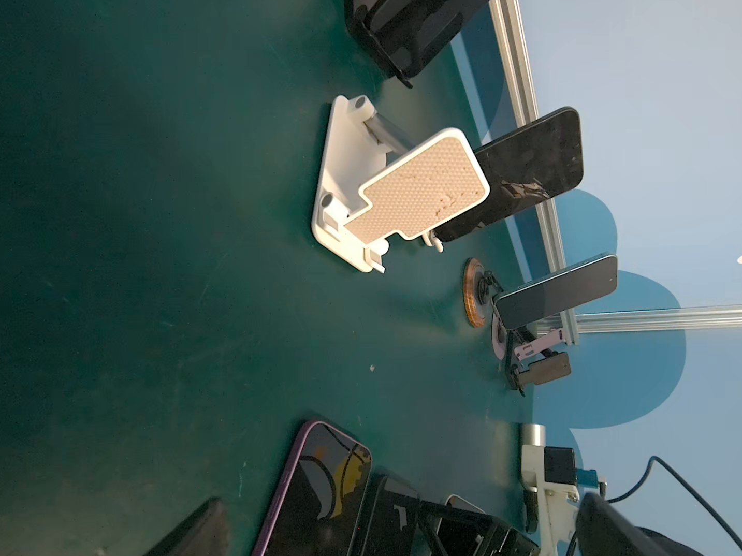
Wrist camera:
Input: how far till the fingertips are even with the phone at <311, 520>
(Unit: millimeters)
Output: That'd be 70 millimeters.
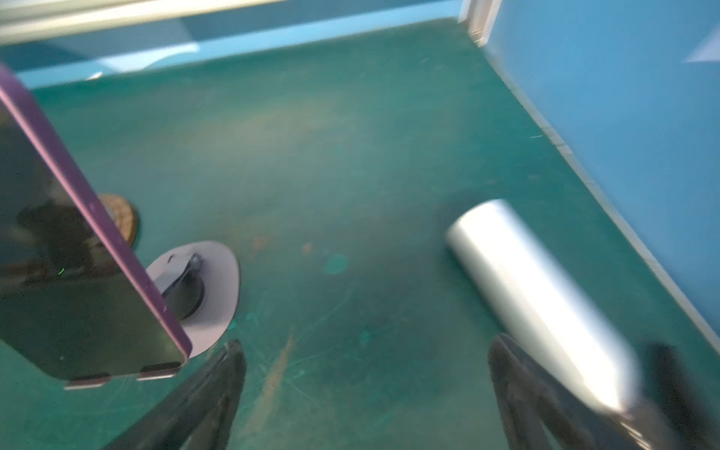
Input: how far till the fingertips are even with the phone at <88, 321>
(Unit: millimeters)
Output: That'd be 22 millimeters.
